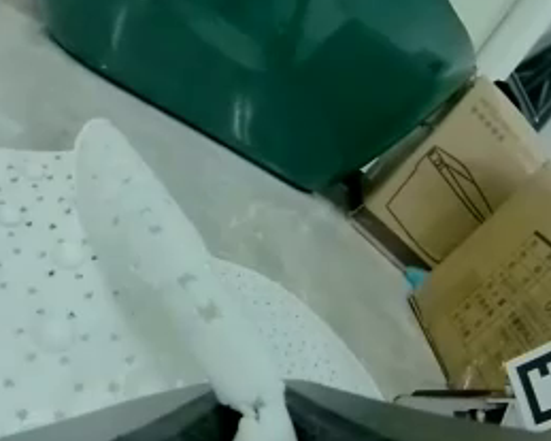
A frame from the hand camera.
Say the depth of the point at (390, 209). 89.1 centimeters.
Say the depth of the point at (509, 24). 123.9 centimeters.
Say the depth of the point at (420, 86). 66.4 centimeters.
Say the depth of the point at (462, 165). 79.8 centimeters.
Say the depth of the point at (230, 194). 51.7 centimeters.
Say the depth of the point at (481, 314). 55.2 centimeters.
